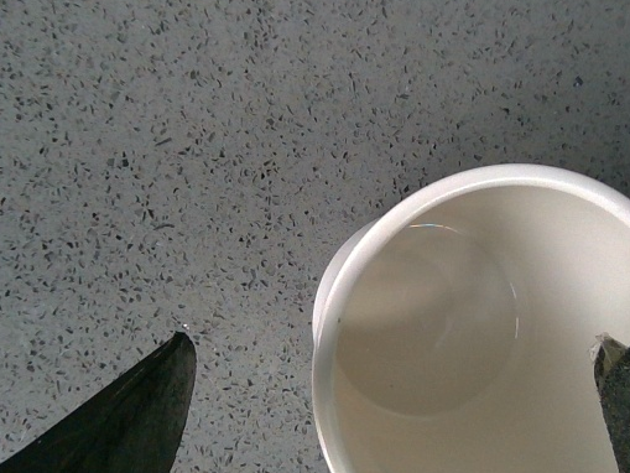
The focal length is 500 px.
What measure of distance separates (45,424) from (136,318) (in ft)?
0.163

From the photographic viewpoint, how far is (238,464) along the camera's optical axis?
0.184 metres

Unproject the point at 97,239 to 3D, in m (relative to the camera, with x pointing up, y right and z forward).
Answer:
(-0.001, -0.078, 0.182)

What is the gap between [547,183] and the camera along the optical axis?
0.338 feet

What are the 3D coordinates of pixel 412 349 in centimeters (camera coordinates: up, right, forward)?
(-4.3, 3.8, 18.7)

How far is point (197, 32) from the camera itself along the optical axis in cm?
18.7

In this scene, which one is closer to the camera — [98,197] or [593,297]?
[593,297]

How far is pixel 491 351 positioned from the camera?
18.8 centimetres

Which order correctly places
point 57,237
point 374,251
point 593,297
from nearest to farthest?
1. point 374,251
2. point 593,297
3. point 57,237

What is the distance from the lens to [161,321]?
0.184 metres

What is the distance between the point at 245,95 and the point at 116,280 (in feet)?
0.270

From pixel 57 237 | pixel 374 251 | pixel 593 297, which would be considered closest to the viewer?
pixel 374 251

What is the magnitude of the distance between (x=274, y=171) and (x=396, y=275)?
6.0 centimetres

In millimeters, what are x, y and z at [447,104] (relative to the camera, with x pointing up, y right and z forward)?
(51, 52, 190)

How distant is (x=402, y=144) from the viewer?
19.0 cm

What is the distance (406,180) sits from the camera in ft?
0.624

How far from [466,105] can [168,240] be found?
0.124m

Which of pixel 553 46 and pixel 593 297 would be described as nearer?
pixel 593 297

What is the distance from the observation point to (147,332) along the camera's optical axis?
0.603 ft

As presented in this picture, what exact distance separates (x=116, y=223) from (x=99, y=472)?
126 mm

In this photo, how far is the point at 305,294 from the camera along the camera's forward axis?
18.8cm

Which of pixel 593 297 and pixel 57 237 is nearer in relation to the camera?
pixel 593 297

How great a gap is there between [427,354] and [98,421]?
0.450ft
